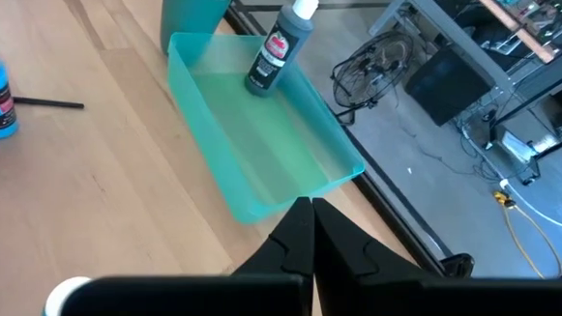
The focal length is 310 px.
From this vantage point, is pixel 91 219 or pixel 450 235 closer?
pixel 91 219

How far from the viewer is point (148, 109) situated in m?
0.393

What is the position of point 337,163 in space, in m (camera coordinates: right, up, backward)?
(0.088, -0.009, -0.489)

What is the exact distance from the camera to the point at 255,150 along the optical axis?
0.437m

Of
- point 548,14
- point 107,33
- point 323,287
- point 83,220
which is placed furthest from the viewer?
point 548,14

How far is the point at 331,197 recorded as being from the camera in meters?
0.455

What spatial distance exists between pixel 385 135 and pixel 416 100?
766 mm

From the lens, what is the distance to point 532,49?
7.414 feet

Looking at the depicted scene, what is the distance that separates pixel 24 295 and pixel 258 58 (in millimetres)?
373

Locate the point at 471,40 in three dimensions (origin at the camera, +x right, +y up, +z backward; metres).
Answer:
(1.502, 0.930, -2.439)

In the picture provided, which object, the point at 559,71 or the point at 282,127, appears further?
the point at 559,71

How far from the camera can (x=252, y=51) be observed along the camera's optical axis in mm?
485

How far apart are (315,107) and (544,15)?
311.9cm

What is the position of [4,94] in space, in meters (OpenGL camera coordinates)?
(-0.233, 0.054, -0.264)

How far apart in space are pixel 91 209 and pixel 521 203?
10.248 ft

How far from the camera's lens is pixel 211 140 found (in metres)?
0.360

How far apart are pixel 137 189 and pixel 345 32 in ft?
9.156

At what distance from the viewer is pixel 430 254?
1.527 ft

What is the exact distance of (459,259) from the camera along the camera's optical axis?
0.472m

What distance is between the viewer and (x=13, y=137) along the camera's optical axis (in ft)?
0.996

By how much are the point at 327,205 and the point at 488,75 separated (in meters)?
2.863

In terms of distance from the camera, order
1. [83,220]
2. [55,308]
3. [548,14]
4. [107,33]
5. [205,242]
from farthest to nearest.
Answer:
[548,14]
[107,33]
[205,242]
[83,220]
[55,308]

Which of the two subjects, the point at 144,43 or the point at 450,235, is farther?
the point at 450,235
